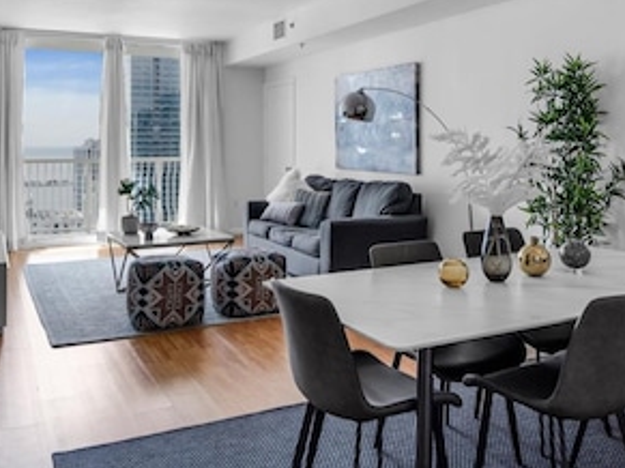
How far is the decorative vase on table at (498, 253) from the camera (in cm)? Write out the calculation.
Edge pixels: (496, 214), (496, 283)
Real size: about 27.6 cm
Apparent size = 283 - 214 = 69 px
Focal length: about 640 px
Depth = focal length * real size / apparent size = 640 * 27.6 / 69 = 256.0 cm
